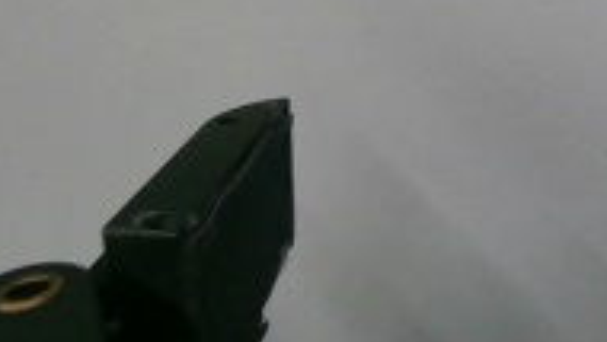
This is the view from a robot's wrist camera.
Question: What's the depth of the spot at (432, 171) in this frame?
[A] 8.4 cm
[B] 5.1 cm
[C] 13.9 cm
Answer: C

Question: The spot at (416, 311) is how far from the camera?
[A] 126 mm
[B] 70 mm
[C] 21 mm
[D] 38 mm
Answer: A

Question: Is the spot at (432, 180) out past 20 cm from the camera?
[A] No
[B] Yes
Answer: A

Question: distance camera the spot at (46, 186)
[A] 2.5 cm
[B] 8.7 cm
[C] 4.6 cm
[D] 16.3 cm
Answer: D

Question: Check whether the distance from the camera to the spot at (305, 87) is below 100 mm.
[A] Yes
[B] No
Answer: B

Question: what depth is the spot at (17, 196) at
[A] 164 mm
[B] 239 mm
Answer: A

